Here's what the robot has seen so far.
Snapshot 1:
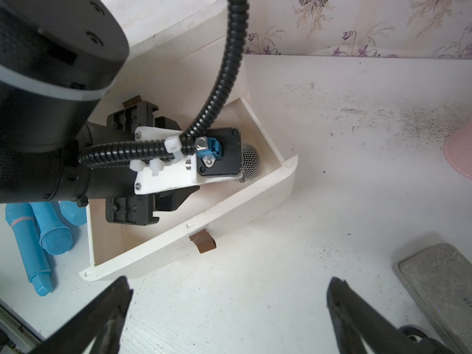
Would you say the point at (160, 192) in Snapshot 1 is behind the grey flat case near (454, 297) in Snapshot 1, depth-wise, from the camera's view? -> Nope
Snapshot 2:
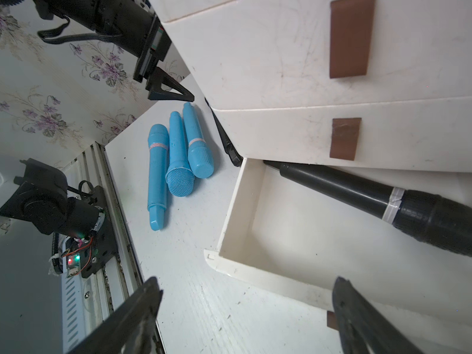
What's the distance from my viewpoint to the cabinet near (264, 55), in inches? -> 5.3
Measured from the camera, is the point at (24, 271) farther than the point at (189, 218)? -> Yep
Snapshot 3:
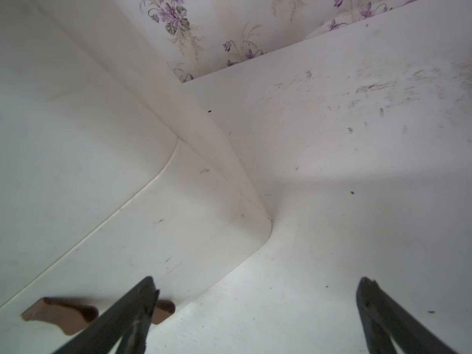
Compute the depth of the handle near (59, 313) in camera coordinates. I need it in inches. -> 5.7
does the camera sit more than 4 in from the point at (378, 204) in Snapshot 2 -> Yep
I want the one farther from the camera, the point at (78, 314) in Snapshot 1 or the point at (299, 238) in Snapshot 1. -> point at (299, 238) in Snapshot 1
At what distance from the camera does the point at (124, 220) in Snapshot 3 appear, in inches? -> 4.8
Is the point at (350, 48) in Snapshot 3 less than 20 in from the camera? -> Yep
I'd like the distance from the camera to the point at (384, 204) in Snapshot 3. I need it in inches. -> 7.1
